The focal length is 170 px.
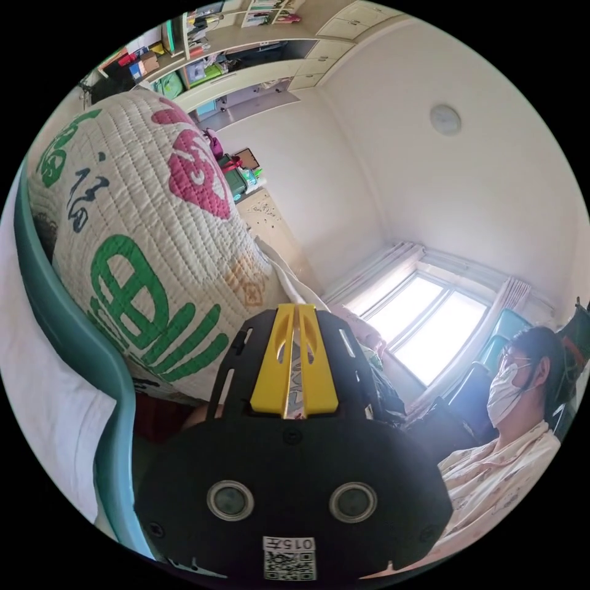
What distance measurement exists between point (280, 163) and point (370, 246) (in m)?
2.642

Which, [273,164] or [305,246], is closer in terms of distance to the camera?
[273,164]

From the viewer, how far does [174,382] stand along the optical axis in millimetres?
232

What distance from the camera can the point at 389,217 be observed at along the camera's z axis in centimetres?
324.4

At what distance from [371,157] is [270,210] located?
224.1 cm

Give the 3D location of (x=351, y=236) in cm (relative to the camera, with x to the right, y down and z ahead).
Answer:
(111.7, -137.1, 344.8)

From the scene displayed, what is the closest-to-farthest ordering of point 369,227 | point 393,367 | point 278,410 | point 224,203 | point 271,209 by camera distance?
point 278,410 < point 224,203 < point 393,367 < point 271,209 < point 369,227

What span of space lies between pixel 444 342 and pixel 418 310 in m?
0.776

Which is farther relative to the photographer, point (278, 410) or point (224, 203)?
point (224, 203)

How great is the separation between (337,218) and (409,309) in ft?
7.253

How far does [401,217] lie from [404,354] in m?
2.697

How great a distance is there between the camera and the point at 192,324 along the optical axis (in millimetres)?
211

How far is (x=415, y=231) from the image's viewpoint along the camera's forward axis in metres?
2.872

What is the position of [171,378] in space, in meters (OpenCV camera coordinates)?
(-0.213, 0.129, 0.224)

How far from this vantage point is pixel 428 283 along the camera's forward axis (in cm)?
285.6

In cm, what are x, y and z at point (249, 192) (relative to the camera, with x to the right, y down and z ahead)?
(-77.9, -172.5, 235.4)

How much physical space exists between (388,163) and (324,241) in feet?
6.509

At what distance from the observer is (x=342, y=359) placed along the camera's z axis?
80 millimetres

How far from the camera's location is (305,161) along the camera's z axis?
2.467m

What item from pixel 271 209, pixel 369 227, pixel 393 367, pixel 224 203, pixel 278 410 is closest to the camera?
pixel 278 410

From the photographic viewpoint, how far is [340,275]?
377.6 centimetres

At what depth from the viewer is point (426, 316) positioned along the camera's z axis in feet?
8.030
